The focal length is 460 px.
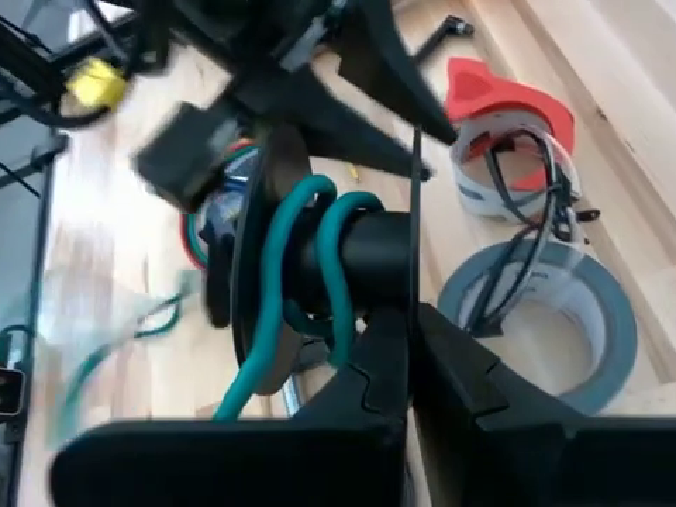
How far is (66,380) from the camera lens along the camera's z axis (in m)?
0.448

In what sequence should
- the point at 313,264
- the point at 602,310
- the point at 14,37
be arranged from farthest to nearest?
the point at 14,37
the point at 602,310
the point at 313,264

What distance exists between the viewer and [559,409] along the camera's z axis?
0.060m

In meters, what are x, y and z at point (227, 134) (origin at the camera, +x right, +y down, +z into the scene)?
(-0.044, -0.048, 0.186)

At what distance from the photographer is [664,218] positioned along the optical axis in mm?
312

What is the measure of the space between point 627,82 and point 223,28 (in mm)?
338

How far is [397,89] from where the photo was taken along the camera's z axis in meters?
0.210

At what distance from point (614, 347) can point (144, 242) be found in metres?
0.434

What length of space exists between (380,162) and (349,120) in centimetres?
2.3

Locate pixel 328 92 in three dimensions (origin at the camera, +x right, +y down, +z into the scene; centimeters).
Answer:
(-0.4, -6.9, 19.5)

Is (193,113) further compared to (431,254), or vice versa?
(431,254)

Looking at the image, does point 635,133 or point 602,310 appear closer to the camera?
point 602,310

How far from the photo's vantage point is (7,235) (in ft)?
6.193

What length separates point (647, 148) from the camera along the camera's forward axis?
1.102 ft

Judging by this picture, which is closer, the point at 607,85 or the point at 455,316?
the point at 455,316

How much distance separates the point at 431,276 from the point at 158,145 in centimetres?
24.0

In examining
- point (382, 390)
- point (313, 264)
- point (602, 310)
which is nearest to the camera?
point (382, 390)

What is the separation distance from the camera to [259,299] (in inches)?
4.45

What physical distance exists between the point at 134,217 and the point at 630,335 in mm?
472

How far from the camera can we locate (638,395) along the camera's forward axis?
0.278 m

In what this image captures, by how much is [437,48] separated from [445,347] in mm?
435

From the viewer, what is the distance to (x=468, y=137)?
1.180 ft

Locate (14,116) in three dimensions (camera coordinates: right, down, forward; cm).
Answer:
(-46.6, -19.8, 67.2)
